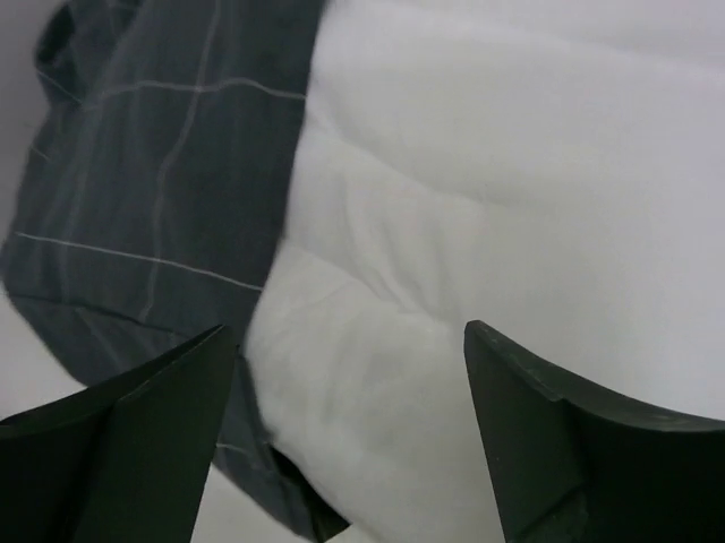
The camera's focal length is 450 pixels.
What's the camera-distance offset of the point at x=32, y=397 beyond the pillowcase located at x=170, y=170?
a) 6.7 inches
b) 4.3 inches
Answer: a
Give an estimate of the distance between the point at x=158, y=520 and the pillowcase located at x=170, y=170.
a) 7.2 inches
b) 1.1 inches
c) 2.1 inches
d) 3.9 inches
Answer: a
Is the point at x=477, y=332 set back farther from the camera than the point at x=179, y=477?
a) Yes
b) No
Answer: a
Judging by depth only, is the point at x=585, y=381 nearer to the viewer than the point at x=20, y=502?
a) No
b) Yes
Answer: a
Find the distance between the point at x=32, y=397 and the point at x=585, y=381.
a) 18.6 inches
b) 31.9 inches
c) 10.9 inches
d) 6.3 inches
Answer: a
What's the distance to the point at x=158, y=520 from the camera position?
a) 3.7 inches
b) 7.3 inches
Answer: a
